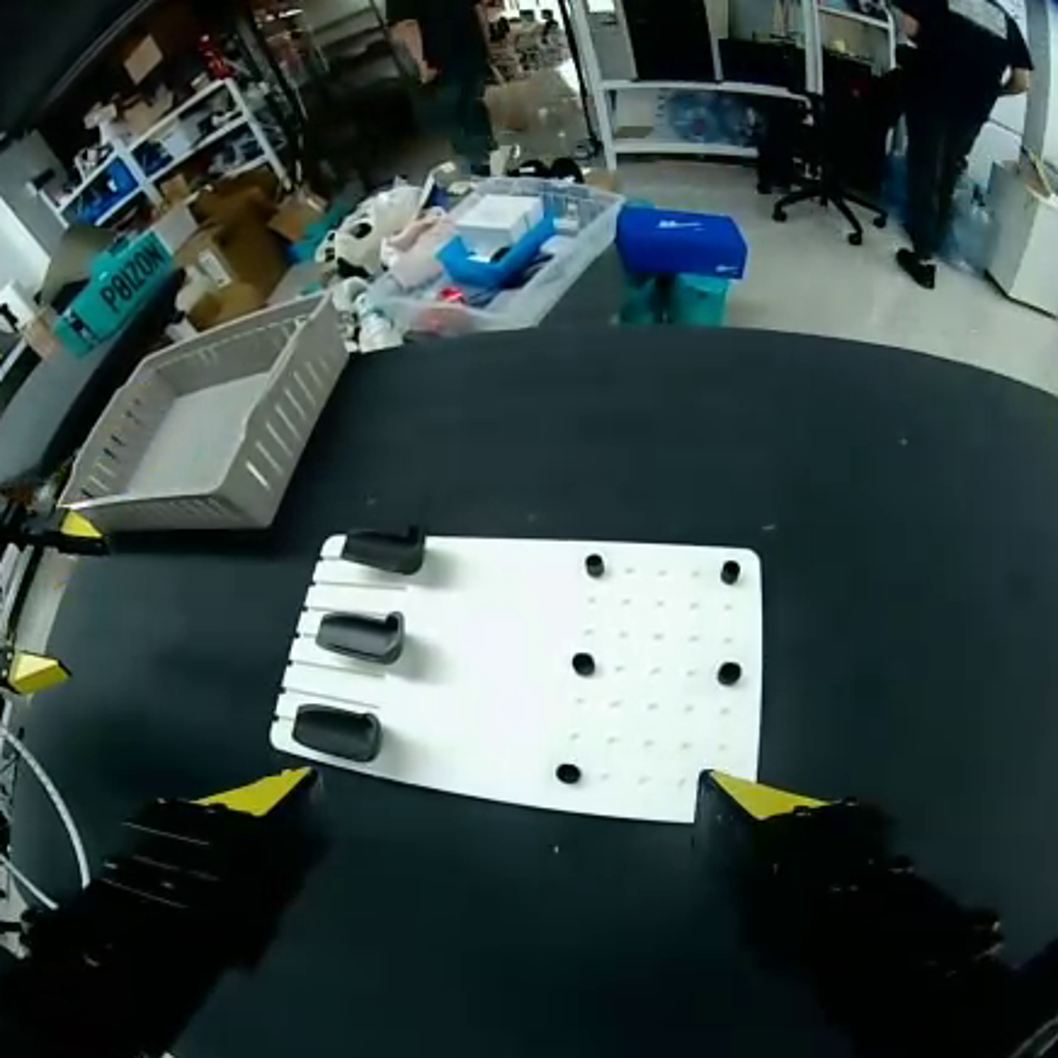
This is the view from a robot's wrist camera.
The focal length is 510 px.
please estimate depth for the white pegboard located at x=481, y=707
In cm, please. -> Around 28.8 cm.
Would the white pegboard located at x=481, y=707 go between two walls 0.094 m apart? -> No.
